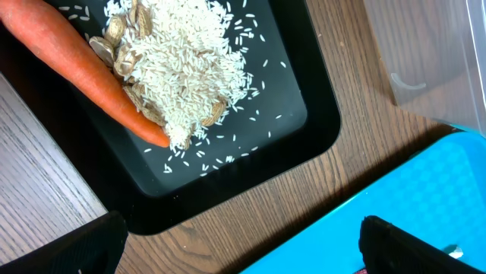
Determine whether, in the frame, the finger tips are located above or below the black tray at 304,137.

below

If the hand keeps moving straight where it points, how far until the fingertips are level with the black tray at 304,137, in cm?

12.9 centimeters

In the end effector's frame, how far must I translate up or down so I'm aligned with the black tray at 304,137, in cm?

2.5 centimeters down

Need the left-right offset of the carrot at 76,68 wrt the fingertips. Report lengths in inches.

4.3 inches to the left

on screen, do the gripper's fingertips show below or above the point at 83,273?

above

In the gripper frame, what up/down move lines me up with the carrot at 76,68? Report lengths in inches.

1.7 inches up

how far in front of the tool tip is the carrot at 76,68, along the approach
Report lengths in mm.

92 millimeters

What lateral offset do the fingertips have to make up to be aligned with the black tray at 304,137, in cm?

5.5 centimeters to the right

